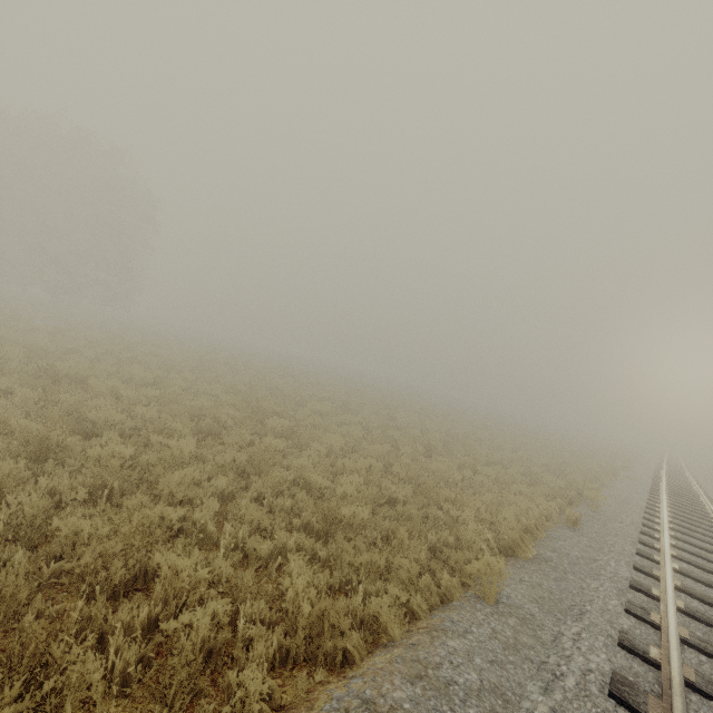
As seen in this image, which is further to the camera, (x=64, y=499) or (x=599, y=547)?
(x=599, y=547)

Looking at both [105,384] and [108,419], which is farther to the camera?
[105,384]

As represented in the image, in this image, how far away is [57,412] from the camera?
7148 millimetres

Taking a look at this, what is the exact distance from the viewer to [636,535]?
884 centimetres

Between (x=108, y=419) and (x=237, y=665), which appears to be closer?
(x=237, y=665)

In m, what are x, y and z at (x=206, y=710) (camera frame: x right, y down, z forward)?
(-1.21, 2.87, 2.89)

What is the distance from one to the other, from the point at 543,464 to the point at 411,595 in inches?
565

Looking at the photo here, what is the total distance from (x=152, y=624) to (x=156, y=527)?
1.41 metres

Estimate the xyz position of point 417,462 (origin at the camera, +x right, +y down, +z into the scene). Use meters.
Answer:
(1.91, 3.35, 11.23)

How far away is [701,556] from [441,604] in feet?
25.6

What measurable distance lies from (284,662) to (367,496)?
13.1 ft

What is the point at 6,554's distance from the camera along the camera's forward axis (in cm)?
375

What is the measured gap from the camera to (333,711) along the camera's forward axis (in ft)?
9.29

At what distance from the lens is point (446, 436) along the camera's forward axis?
1855 centimetres

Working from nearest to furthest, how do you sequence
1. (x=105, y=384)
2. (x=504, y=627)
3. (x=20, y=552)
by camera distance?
(x=20, y=552) → (x=504, y=627) → (x=105, y=384)

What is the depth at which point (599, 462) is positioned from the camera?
77.1 feet

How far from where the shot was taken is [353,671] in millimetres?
3504

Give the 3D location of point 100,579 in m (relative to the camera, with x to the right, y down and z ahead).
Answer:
(-2.69, 2.35, 3.75)

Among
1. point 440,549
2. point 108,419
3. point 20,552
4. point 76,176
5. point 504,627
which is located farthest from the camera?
point 76,176

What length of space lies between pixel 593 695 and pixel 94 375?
44.9 feet

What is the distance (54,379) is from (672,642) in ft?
46.1

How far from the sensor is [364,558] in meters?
4.93

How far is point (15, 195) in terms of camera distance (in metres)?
30.6
